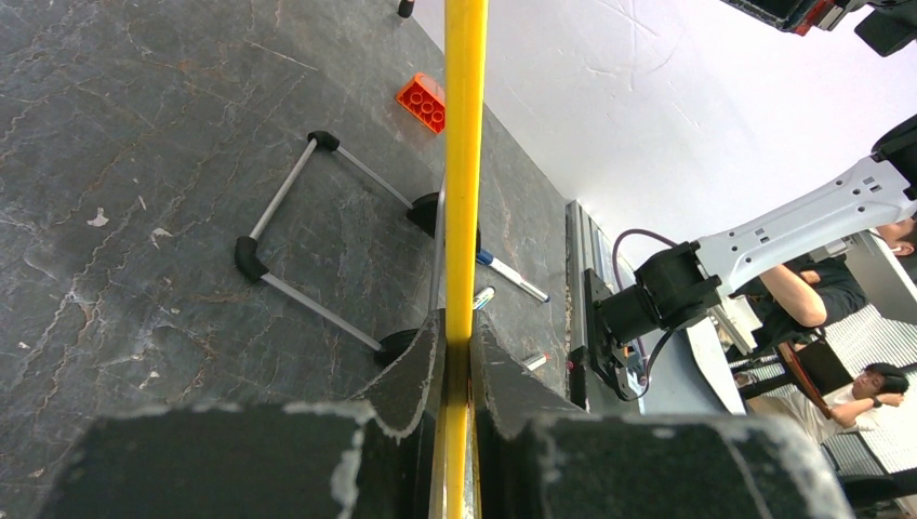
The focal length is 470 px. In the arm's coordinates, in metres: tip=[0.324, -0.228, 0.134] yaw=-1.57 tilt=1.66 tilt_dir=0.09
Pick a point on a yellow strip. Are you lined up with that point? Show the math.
Yellow strip: pixel (466, 157)
Going straight down, the gripper lands at: (269, 447)
Error right in the image ≈ -0.048 m (measured parallel to the ground, though from here the point appears right of the landing spot)
Error up in the image ≈ -0.022 m (measured parallel to the ground, though from here the point appears above the landing spot)
Image right, in the arm's axes = (cos(yaw), sin(yaw)) = (cos(-1.57), sin(-1.57)) = (0.001, -1.000)
Image up, in the arm's axes = (-sin(yaw), cos(yaw)) = (1.000, 0.001)
Move = error right * image right + error up * image up = -0.048 * (0.001, -1.000) + (-0.022) * (1.000, 0.001) = (-0.022, 0.048) m
New position = tip + move = (0.324, -0.228) + (-0.022, 0.048) = (0.302, -0.180) m
Distance to move = sqrt((-0.022)^2 + 0.048^2) = 0.053 m
Lined up (within 0.02 m)? 0.053 >= 0.02, so no
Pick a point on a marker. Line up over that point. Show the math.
Marker: pixel (488, 292)
Going straight down, the gripper lands at: (269, 447)
Error right in the image ≈ 0.149 m
Error up in the image ≈ 0.189 m
Image right, in the arm's axes = (cos(yaw), sin(yaw)) = (cos(-1.57), sin(-1.57)) = (0.001, -1.000)
Image up, in the arm's axes = (-sin(yaw), cos(yaw)) = (1.000, 0.001)
Move = error right * image right + error up * image up = 0.149 * (0.001, -1.000) + 0.189 * (1.000, 0.001) = (0.189, -0.149) m
New position = tip + move = (0.324, -0.228) + (0.189, -0.149) = (0.513, -0.377) m
Distance to move = sqrt(0.189^2 + (-0.149)^2) = 0.241 m
Lined up before moving (within 0.02 m)? 0.241 >= 0.02, so no
